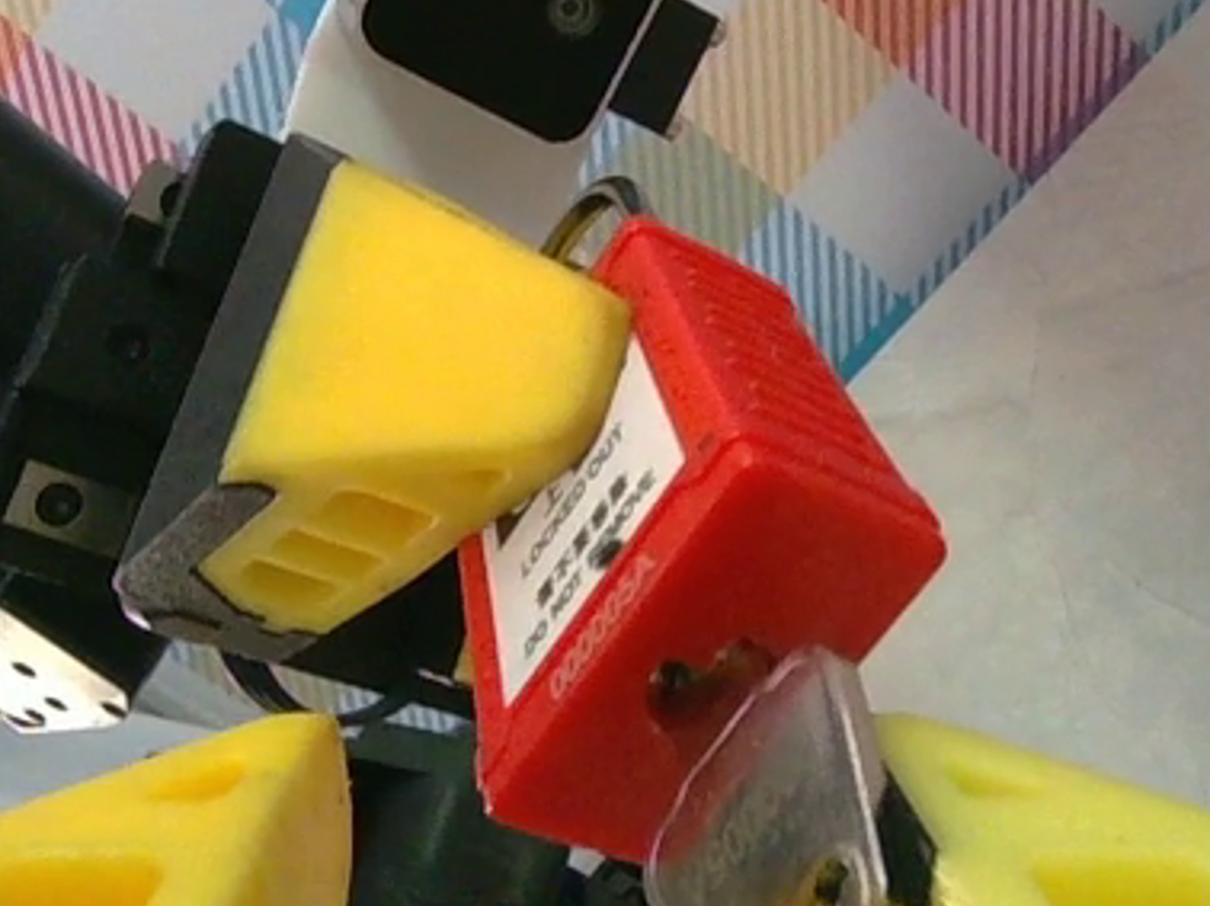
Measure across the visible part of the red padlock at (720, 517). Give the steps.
Real span ≈ 4.8 cm
Endpoints: (570, 843), (805, 334)
Span in pixels = √((805 − 570)² + (843 − 334)²) = 561 px
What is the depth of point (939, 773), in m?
0.08
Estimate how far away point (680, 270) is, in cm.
11.6
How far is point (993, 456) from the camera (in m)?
0.50
